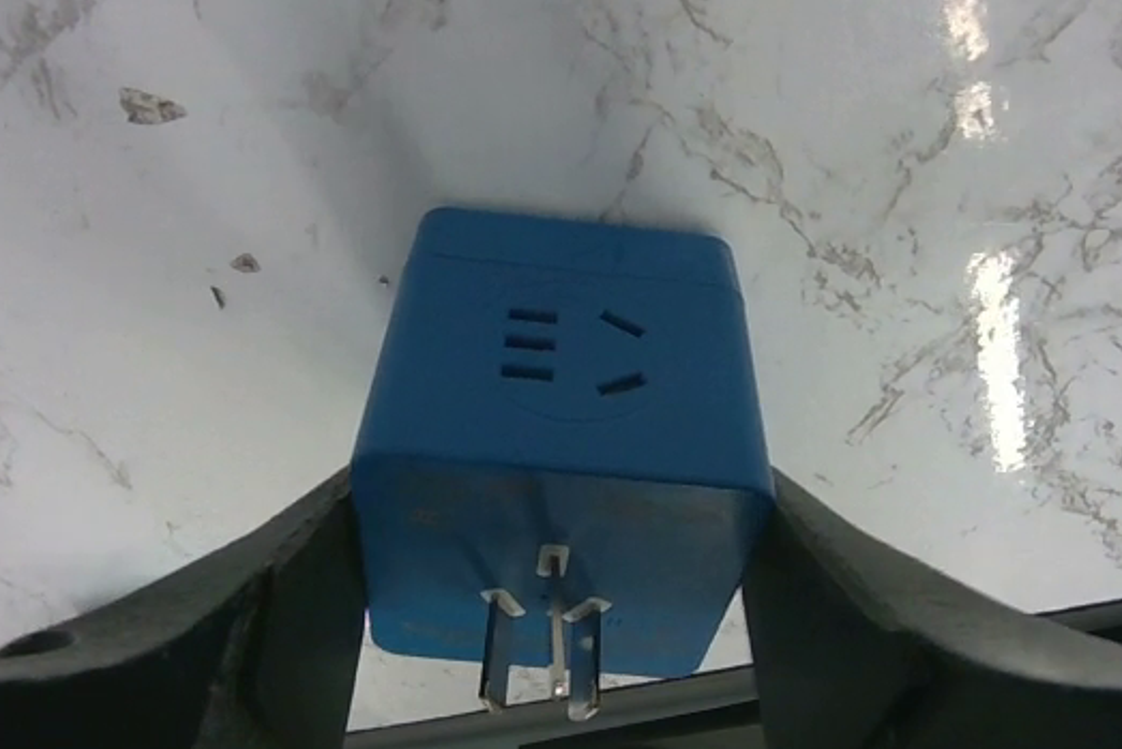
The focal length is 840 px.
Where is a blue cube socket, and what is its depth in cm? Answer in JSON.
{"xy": [565, 477], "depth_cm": 11.5}
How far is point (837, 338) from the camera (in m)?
0.174
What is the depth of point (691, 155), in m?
0.148
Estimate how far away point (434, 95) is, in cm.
14.2
